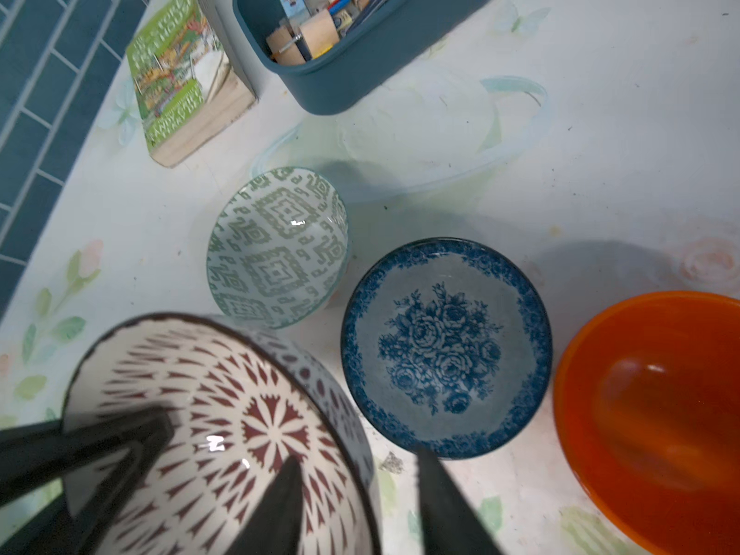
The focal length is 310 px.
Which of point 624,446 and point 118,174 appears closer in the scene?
point 624,446

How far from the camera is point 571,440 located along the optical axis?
0.510 feet

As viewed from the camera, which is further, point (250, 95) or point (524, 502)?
point (250, 95)

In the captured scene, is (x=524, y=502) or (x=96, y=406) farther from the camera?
(x=524, y=502)

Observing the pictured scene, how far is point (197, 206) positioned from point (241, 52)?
18.9 cm

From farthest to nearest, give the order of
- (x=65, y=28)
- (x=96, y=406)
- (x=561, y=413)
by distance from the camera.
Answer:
(x=65, y=28), (x=561, y=413), (x=96, y=406)

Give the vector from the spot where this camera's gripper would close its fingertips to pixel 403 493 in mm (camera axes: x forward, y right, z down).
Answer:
(120, 28, 86)

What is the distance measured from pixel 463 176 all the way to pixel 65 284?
0.465 meters

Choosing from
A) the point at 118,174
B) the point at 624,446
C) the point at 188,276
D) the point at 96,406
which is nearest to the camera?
the point at 96,406

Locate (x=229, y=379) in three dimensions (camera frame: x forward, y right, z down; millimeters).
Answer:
(125, -59, 40)

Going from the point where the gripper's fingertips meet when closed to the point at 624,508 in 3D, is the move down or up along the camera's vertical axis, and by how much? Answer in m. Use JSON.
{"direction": "down", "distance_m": 0.048}

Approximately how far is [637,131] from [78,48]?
26.38 inches

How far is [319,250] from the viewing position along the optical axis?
27.2 centimetres

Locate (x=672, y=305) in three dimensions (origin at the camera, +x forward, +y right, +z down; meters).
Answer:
(0.160, 0.146, 0.013)

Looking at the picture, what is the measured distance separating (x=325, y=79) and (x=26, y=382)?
0.453 metres

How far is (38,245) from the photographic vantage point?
392 millimetres

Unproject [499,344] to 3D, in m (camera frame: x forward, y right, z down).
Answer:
(0.207, 0.083, 0.041)

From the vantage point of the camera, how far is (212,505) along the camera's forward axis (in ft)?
0.429

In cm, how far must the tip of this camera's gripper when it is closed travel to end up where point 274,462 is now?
5.8

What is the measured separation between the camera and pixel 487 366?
207 millimetres

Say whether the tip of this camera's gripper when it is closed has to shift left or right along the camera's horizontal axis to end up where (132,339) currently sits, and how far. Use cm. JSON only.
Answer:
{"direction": "left", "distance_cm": 7.8}

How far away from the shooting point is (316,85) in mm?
269

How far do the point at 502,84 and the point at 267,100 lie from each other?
9.45 inches

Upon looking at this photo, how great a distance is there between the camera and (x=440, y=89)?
29.4cm

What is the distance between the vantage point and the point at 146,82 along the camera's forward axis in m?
0.359

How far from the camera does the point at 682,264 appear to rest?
21.3cm

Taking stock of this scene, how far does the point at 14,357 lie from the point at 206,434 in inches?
16.43
